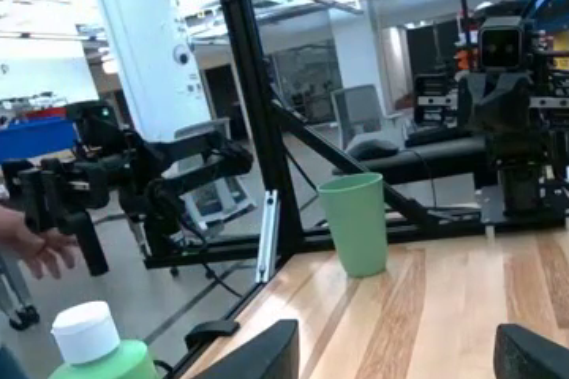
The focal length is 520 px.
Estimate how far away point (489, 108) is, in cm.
51.2
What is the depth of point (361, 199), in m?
0.638
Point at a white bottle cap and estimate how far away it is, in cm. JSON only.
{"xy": [86, 332], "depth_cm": 24.6}
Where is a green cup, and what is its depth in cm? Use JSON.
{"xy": [353, 191], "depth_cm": 63.3}
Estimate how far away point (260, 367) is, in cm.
8.1
